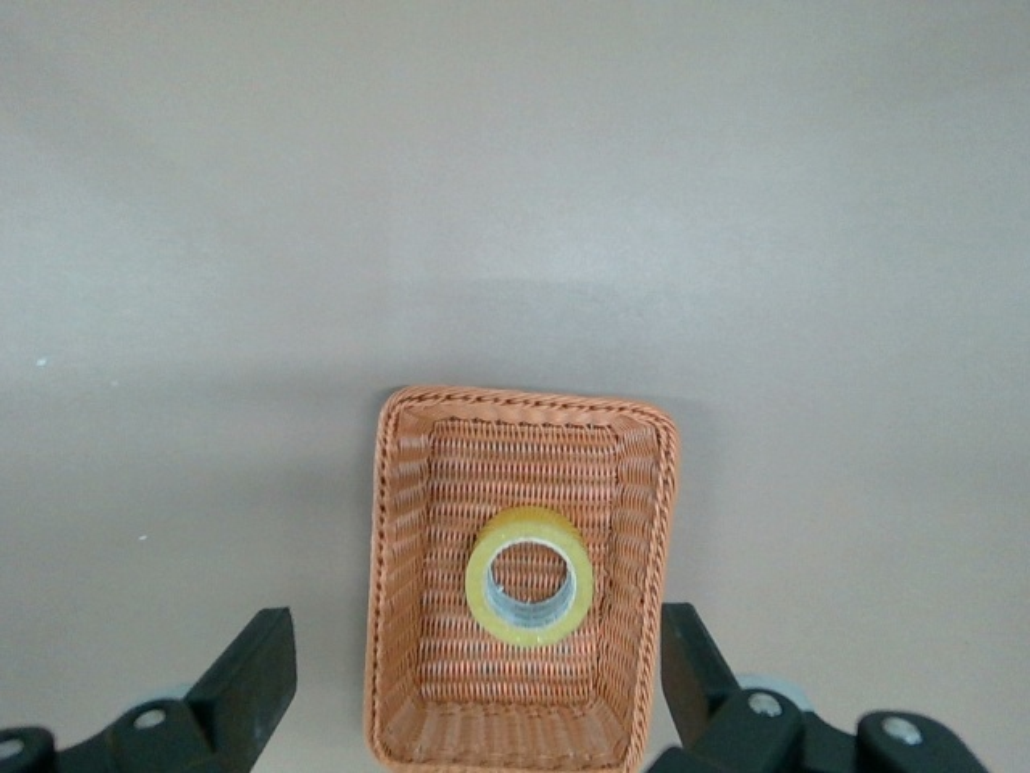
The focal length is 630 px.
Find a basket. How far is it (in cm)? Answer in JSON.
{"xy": [459, 699], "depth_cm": 59.2}
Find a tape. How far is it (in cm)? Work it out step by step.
Position in the image: (527, 624)
Edges: (529, 506), (529, 646)
Size in pixels = 646 - 506 = 140 px
Real size ≈ 12.0 cm
Depth = focal length × real size / size in pixels = 630 × 12.0 / 140 = 54.0 cm
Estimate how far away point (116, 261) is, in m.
0.55
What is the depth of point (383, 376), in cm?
56.1
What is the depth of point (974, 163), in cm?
53.9
